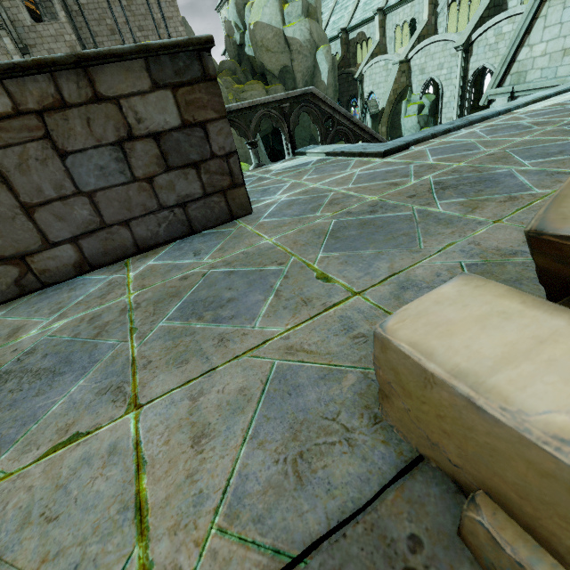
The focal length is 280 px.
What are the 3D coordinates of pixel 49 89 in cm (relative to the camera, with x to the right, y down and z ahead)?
(-181, -150, 219)

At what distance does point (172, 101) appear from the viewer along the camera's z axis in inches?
102

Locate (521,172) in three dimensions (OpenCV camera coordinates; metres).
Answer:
(2.20, -1.05, 2.66)

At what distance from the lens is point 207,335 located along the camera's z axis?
1.54m

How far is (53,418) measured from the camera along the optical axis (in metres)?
1.27

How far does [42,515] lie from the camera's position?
921 mm

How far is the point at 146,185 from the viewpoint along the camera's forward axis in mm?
2725

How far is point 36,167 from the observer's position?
91.4 inches

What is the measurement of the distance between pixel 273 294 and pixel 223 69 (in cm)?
4022

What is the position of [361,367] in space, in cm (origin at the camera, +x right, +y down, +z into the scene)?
(31, 33, 115)

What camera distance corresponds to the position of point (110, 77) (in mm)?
2324

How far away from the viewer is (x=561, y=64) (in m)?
8.58

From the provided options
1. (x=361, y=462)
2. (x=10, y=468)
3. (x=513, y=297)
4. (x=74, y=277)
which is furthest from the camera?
(x=74, y=277)

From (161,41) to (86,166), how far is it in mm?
1219

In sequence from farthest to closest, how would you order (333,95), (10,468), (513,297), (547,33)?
(333,95)
(547,33)
(10,468)
(513,297)

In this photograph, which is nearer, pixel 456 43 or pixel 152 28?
pixel 456 43

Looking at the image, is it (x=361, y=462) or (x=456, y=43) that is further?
(x=456, y=43)

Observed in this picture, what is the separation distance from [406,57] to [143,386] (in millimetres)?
34755

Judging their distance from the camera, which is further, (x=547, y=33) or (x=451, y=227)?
(x=547, y=33)

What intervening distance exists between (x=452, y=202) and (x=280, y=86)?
3586 centimetres

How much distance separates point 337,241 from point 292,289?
67cm

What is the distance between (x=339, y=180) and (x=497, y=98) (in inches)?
410

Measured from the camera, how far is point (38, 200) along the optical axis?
2.40 m
